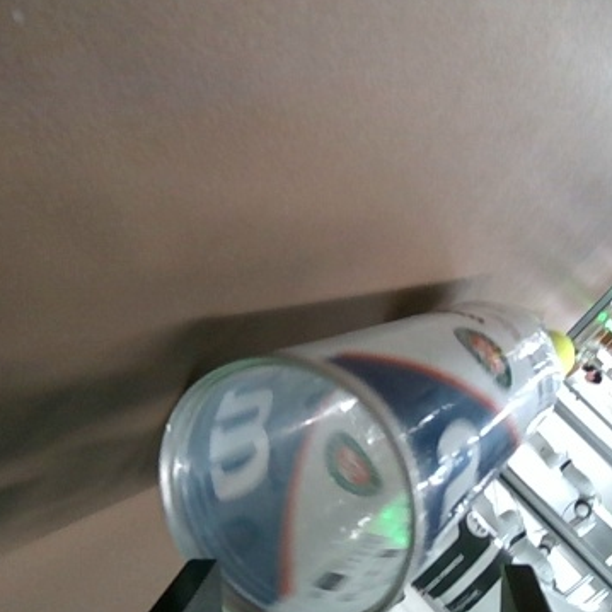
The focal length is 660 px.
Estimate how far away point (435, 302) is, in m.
0.30
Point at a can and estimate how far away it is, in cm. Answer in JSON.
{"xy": [319, 461], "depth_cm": 18.7}
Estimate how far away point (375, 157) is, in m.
0.15
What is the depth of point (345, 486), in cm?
18.8
